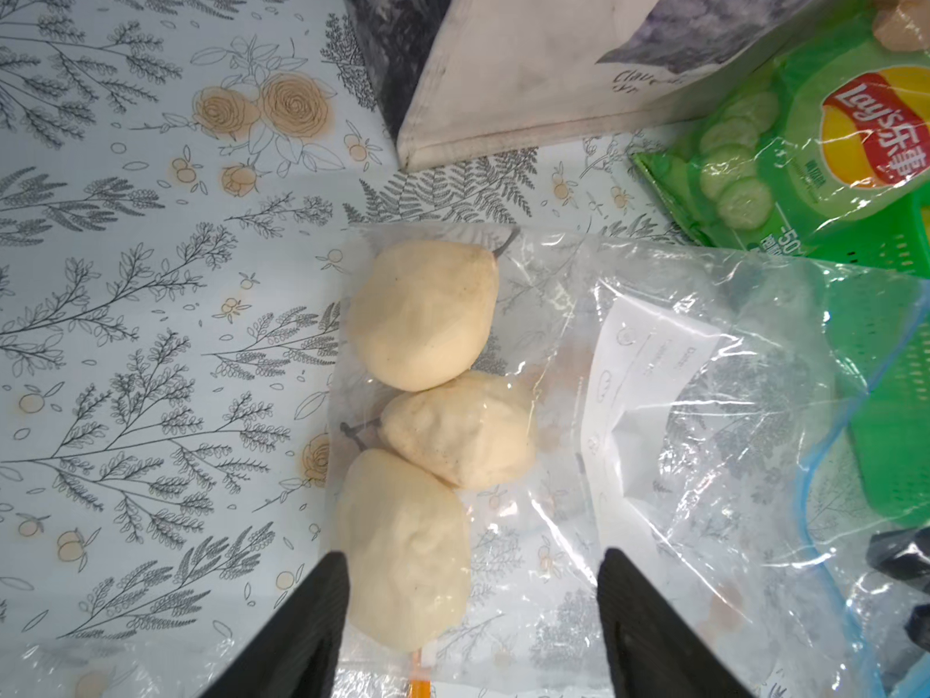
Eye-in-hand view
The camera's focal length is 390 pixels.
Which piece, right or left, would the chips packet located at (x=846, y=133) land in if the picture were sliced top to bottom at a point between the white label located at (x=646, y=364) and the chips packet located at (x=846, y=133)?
right
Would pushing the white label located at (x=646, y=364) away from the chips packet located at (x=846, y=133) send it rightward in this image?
no
